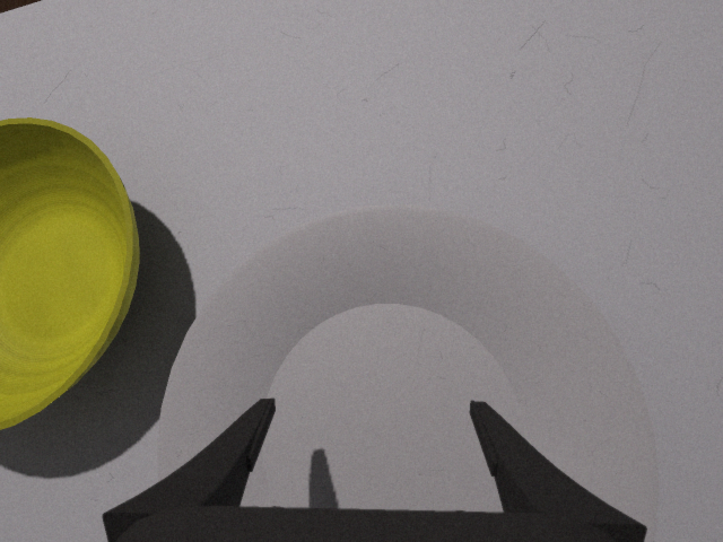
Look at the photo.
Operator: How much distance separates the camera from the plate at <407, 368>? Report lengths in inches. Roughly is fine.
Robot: 7 in
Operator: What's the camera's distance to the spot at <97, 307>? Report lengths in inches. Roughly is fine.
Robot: 8 in
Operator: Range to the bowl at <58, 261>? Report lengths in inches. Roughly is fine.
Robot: 9 in
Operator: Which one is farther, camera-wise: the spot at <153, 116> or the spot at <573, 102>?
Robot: the spot at <153, 116>
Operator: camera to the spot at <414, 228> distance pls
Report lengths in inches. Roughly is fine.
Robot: 7 in
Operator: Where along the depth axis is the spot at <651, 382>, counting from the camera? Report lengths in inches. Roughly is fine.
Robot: 7 in
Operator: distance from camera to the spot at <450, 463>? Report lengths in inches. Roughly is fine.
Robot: 7 in
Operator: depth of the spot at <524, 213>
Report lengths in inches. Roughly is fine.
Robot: 7 in
